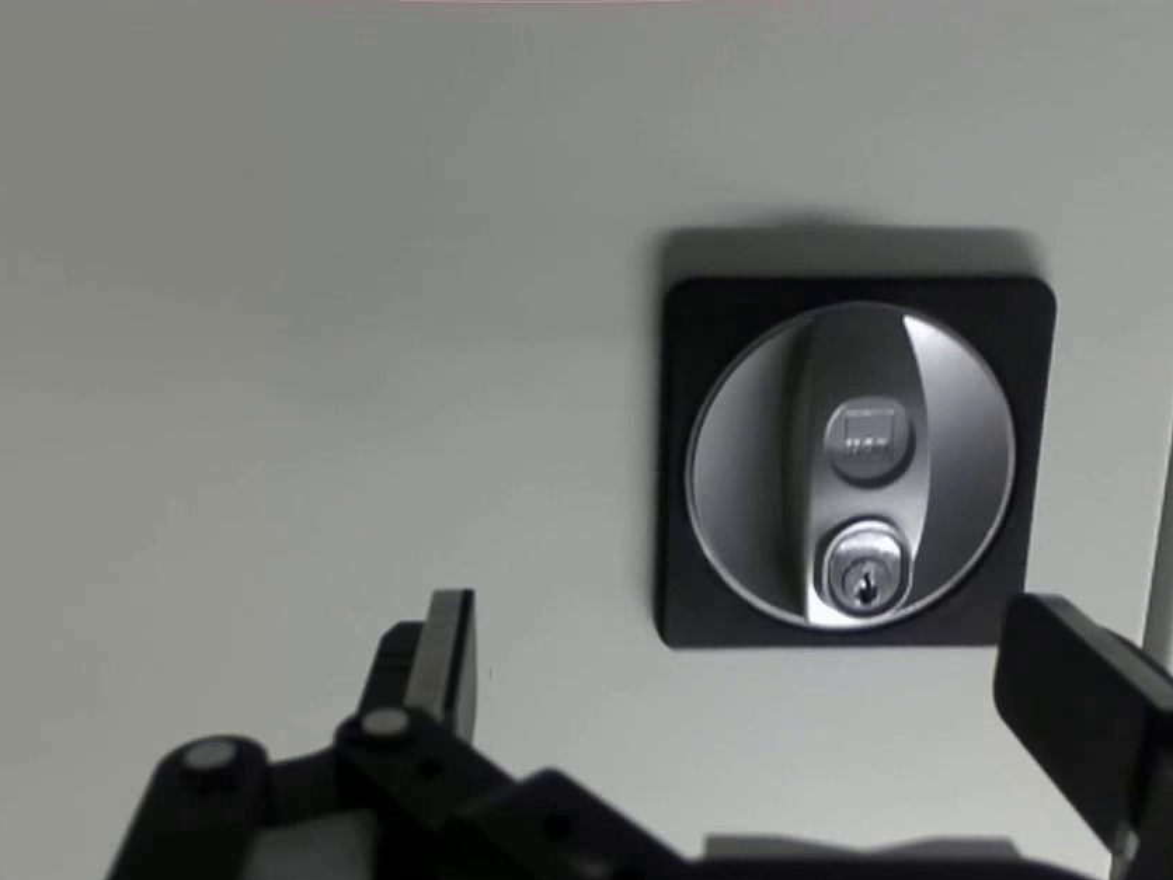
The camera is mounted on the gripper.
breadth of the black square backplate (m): 0.09
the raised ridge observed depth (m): 0.21
